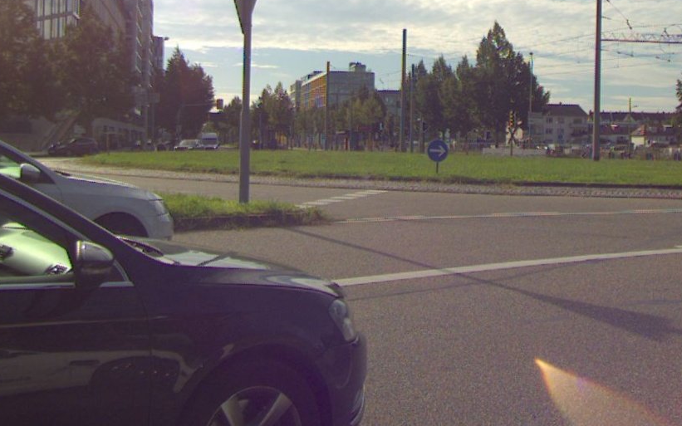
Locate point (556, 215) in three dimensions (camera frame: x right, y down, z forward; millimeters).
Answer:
(3540, 14, 13603)

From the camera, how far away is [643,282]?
8.15 m

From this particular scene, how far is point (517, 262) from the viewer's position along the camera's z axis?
908 centimetres

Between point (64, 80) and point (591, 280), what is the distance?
213ft

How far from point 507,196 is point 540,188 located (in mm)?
2102

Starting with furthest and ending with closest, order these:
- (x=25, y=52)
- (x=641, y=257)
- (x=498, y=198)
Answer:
(x=25, y=52), (x=498, y=198), (x=641, y=257)

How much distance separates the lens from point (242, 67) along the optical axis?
502 inches

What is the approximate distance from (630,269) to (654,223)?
4.25 m

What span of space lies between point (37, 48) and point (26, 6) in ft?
13.5

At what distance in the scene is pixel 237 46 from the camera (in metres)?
12.6

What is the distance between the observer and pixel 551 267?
29.0 ft

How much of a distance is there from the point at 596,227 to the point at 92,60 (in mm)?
61946

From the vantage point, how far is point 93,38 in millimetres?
66987

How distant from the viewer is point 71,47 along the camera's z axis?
67764 mm

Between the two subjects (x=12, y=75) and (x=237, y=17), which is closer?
(x=237, y=17)

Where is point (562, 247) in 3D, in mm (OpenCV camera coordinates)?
(2769, 392, 10399)

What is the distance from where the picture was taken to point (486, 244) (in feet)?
34.1

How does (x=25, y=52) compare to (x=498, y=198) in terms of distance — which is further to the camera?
(x=25, y=52)

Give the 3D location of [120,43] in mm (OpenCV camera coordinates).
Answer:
(-19253, -14255, 70021)

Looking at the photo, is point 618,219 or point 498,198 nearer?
point 618,219

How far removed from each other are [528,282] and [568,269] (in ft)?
3.17

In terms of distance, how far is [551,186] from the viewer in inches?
749

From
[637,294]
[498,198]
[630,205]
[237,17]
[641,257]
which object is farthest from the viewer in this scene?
[498,198]
